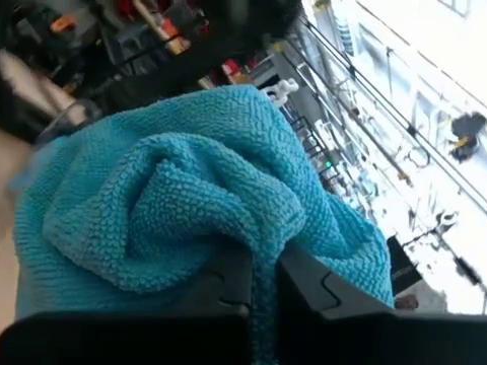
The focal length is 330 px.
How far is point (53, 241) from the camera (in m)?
0.106
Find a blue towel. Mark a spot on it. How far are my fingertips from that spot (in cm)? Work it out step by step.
Where the fingertips would meet: at (259, 239), depth ~ 10.9 cm
Blue towel: at (188, 168), depth ~ 9.7 cm
Ahead = object depth - fingertip depth = 9.7 - 10.9 = -1.2 cm
Right of the fingertips ~ -2.2 cm
Down from the fingertips ~ -2.3 cm
Total distance = sqrt(ahead**2 + right**2 + down**2) = sqrt((-1.2)**2 + (-2.2)**2 + (-2.3)**2) = 3.4 cm
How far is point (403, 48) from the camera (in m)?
4.206
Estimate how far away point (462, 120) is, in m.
3.804
